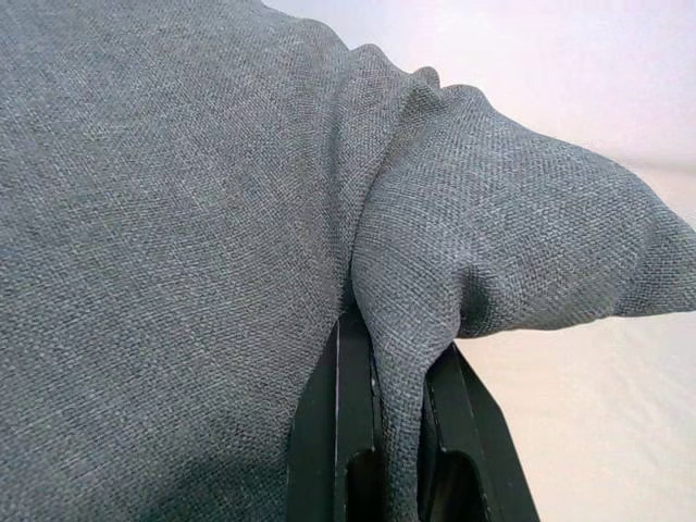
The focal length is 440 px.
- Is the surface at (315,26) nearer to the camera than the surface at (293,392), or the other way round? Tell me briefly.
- Closer: the surface at (293,392)
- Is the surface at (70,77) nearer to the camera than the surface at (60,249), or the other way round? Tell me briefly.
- Closer: the surface at (60,249)
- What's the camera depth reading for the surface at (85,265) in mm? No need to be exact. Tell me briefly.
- It's roughly 83 mm from the lens.
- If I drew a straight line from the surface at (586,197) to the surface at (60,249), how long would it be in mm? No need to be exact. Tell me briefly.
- It comes to 104 mm.
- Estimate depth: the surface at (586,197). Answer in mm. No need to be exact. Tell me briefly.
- Close to 89 mm.
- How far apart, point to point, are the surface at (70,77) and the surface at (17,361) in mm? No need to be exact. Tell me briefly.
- Somewhere around 69 mm.
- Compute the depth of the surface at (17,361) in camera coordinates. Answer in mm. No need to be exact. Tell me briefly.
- It's 74 mm away.
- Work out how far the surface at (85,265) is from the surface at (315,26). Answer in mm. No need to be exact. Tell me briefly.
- That's roughly 102 mm.
